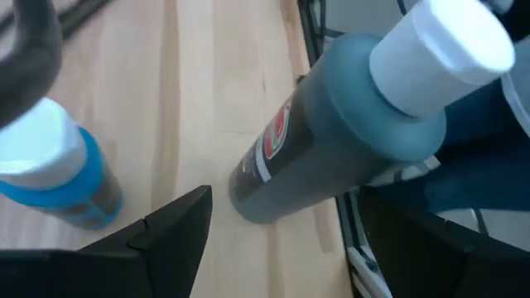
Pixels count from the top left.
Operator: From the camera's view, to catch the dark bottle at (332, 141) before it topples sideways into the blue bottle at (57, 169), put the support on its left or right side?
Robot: left
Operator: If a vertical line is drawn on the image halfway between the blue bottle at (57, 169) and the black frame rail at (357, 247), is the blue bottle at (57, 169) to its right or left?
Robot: left
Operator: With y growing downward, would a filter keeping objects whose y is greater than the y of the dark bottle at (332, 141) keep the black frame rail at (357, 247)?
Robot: yes
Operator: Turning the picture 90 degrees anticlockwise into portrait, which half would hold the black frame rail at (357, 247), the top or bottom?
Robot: top
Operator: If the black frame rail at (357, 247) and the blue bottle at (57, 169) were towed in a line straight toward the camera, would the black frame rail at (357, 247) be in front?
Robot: no
